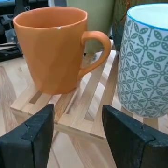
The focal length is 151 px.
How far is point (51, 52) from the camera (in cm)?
17.0
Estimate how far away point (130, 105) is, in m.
0.183
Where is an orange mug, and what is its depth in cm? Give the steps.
Pixel: (52, 46)
Edge pixels: (25, 60), (102, 32)
Size in pixels = √((102 - 25)² + (60 - 32)²) = 82 px
Actual size ≈ 9.9 cm
Depth = focal length · actual size / size in pixels = 151 · 9.9 / 82 = 18.2 cm
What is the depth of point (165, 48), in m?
0.119
